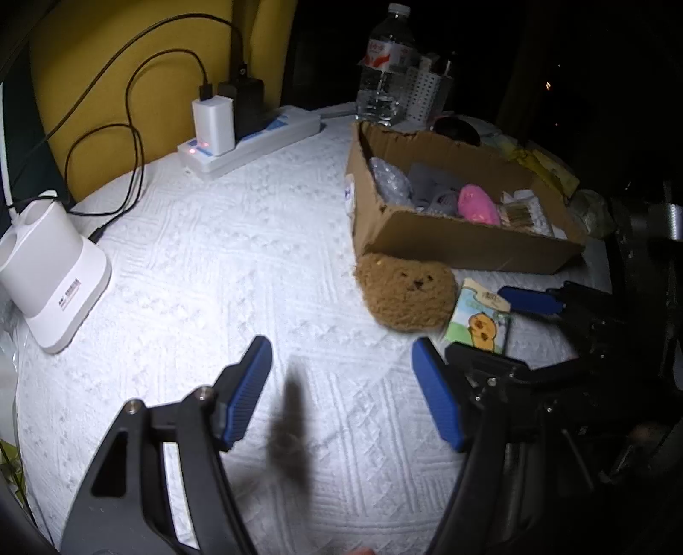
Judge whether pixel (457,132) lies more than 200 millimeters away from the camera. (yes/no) Yes.
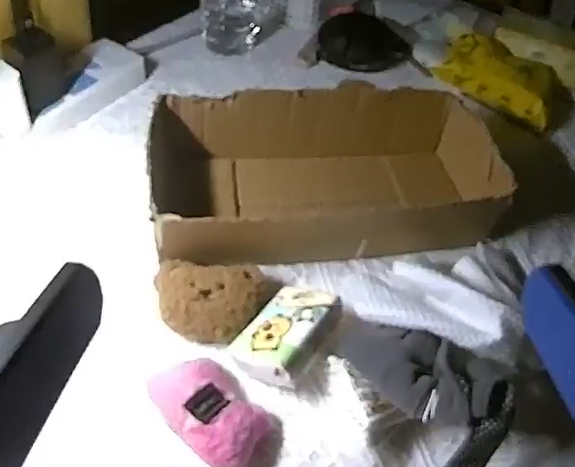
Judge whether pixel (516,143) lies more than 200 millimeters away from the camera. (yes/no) Yes.
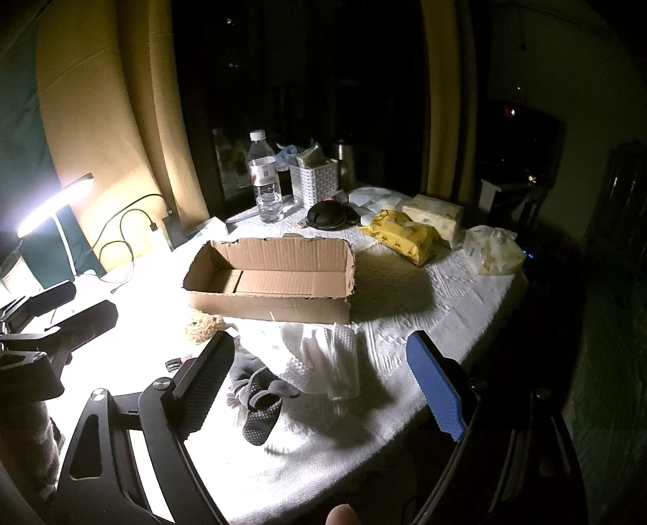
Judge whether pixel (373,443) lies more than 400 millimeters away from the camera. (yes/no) No.
